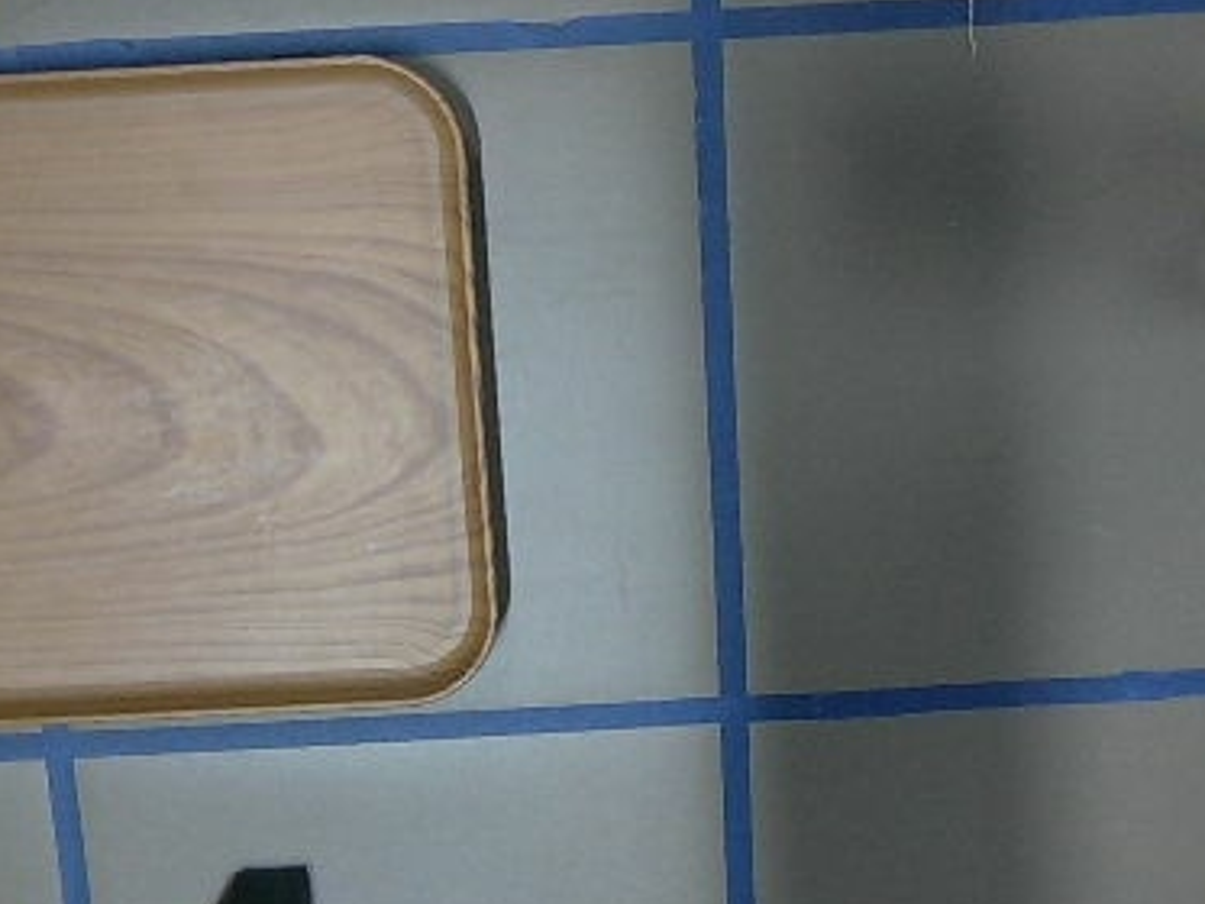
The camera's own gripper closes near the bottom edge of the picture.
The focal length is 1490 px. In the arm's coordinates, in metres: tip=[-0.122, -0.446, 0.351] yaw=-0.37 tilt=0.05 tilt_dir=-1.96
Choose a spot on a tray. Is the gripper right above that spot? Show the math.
Tray: at (43, 395)
Spot straight below the gripper: (682, 361)
Offset right in the image ≈ -0.221 m
Offset up in the image ≈ -0.009 m
Image right, in the arm's axes = (cos(yaw), sin(yaw)) = (cos(-0.37), sin(-0.37)) = (0.932, -0.362)
Image up, in the arm's axes = (-sin(yaw), cos(yaw)) = (0.362, 0.932)
Move = offset right × image right + offset up × image up = -0.221 × (0.932, -0.362) + (-0.009) × (0.362, 0.932) = (-0.209, 0.072) m
New position = tip + move = (-0.122, -0.446) + (-0.209, 0.072) = (-0.331, -0.374) m
Length of the move = √((-0.209)² + 0.072²) = 0.221 m
Lined up (within 0.02 m)? 0.221 ≥ 0.02, so no
